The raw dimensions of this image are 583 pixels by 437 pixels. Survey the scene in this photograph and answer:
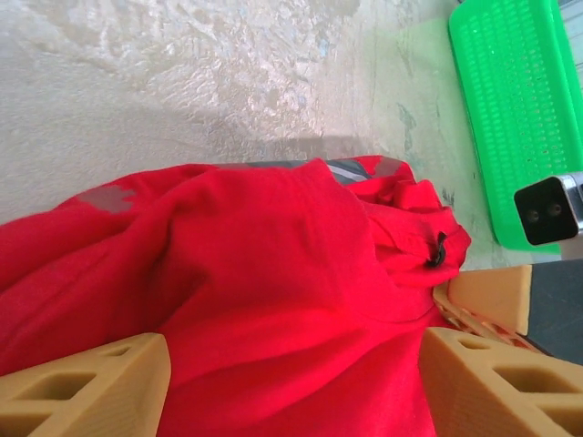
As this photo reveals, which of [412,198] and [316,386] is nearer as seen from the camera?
[316,386]

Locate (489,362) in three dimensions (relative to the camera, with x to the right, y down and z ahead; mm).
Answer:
(41, 29, 71)

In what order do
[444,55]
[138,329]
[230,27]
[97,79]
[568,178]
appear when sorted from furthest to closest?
[444,55]
[568,178]
[230,27]
[97,79]
[138,329]

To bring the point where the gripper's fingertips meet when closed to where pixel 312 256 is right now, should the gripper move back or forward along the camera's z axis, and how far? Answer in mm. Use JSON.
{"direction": "forward", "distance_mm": 22}

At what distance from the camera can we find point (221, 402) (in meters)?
0.107

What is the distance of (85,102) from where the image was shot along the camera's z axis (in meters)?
0.117

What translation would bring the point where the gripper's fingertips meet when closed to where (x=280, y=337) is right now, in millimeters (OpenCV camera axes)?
(-3, 4, 19)

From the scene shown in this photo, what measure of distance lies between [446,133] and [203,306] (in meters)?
0.348

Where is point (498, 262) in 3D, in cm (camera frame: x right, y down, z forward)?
(25.5, 5.6, 42.5)

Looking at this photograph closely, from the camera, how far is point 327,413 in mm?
132

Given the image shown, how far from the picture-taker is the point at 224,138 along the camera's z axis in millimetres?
157

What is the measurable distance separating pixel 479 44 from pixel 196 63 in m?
0.382

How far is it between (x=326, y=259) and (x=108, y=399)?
0.238 ft

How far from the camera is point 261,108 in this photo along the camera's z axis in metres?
0.177

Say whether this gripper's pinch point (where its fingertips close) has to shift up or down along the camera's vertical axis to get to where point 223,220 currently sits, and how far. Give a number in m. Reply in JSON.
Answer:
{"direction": "up", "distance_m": 0.033}

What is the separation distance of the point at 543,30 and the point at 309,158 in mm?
318

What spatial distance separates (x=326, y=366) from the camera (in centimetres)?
12.8

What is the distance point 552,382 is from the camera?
0.067 m

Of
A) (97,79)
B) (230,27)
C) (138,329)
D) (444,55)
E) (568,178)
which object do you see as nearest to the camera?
(138,329)

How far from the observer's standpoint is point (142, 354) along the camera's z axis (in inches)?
3.15

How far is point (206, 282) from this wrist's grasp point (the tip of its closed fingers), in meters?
0.030

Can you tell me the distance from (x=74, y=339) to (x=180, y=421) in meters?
0.039

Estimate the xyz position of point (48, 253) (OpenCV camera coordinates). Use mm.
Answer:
(-59, 9, 86)

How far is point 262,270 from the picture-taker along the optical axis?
10.9 centimetres

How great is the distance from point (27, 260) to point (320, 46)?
0.202 meters

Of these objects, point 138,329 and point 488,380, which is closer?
point 488,380

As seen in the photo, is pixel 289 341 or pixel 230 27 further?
pixel 230 27
